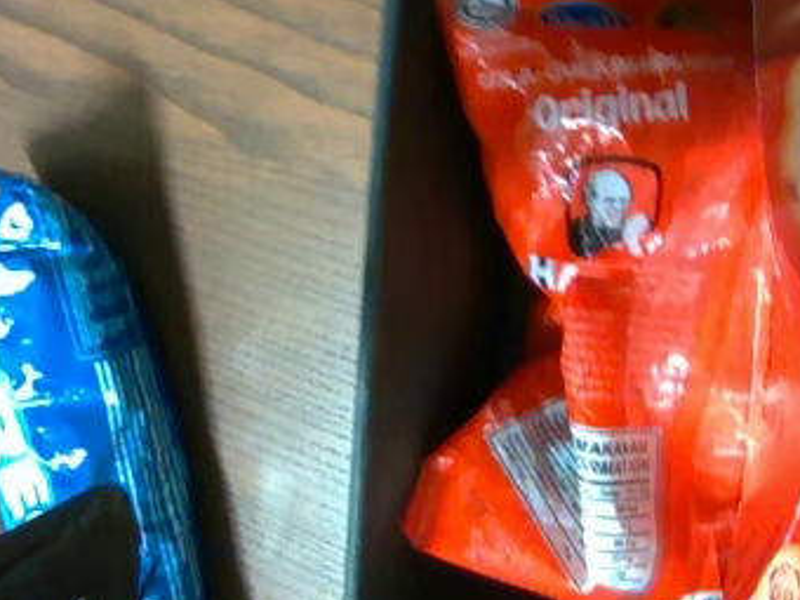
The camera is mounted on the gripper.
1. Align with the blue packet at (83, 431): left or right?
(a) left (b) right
a
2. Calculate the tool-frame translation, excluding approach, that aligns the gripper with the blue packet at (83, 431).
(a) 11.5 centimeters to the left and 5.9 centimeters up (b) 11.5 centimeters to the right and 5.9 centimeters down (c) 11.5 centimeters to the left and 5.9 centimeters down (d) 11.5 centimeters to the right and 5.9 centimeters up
c
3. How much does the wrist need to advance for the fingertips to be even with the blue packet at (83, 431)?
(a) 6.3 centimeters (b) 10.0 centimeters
b
